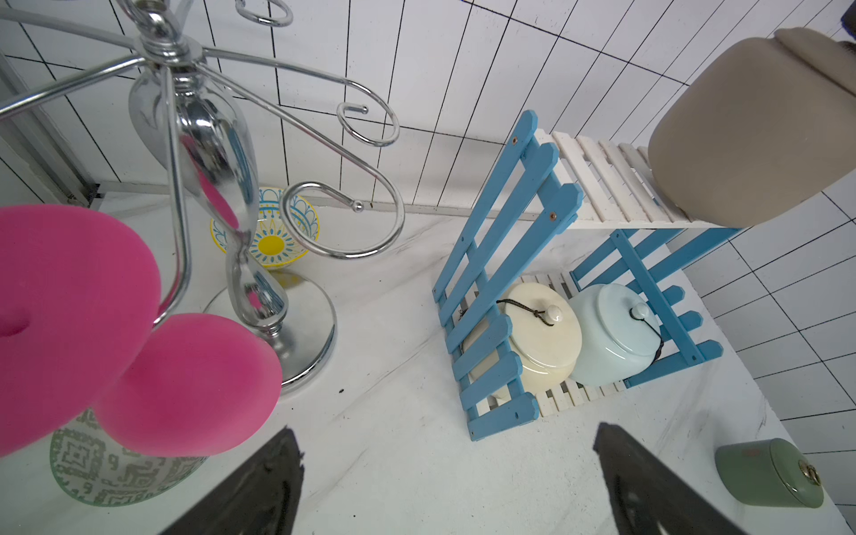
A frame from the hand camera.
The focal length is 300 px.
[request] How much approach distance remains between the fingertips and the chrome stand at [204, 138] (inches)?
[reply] Roughly 4.0 inches.
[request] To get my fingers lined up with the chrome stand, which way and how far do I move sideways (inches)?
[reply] Approximately 4.8 inches to the left.
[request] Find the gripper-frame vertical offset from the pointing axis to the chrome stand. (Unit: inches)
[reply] Moving 2.9 inches up aligns it.
